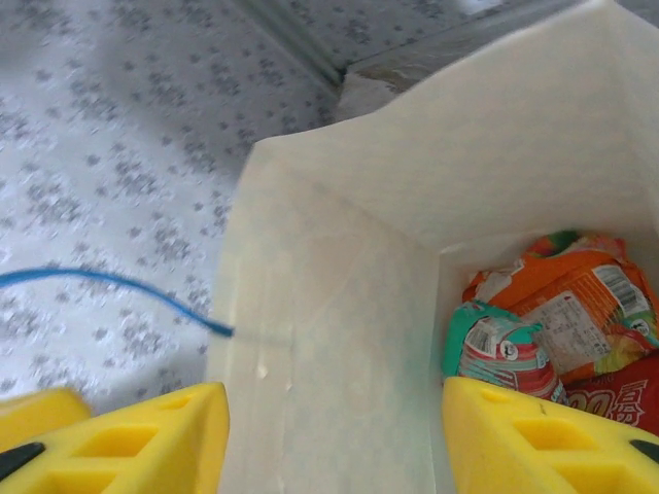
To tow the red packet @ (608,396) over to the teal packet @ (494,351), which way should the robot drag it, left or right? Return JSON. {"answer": "left"}
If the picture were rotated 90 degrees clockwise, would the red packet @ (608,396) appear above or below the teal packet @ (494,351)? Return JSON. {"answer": "below"}
